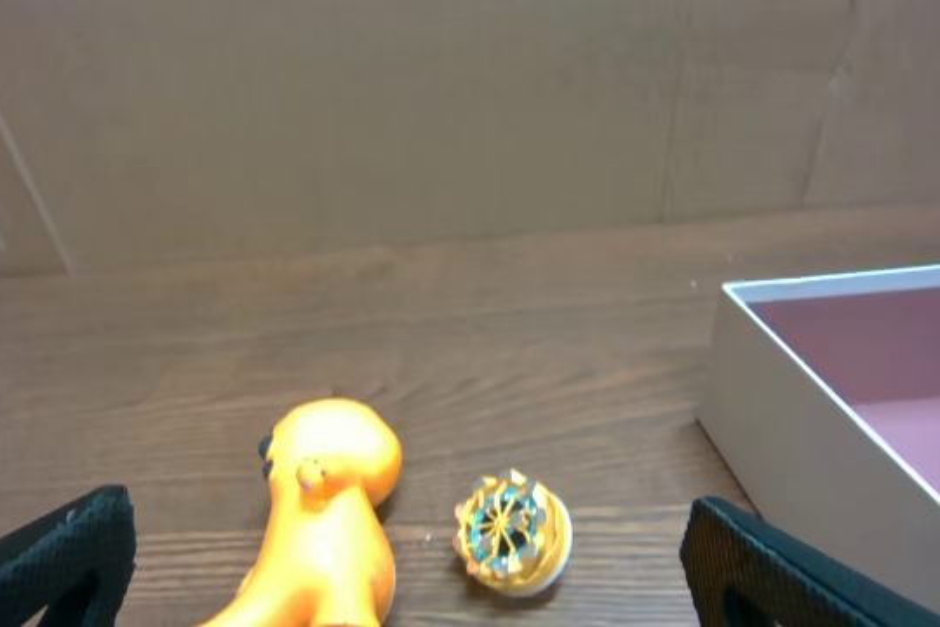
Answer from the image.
Query: If you cut the photo in half but wanted to keep the orange dinosaur toy at x=319, y=580, which half would you throw away, left or right?
Result: right
Query: If a tool must reach the orange dinosaur toy at x=319, y=580 from the side not facing the small round gold toy at x=512, y=540, is that left or right, from the camera's view?
Result: left
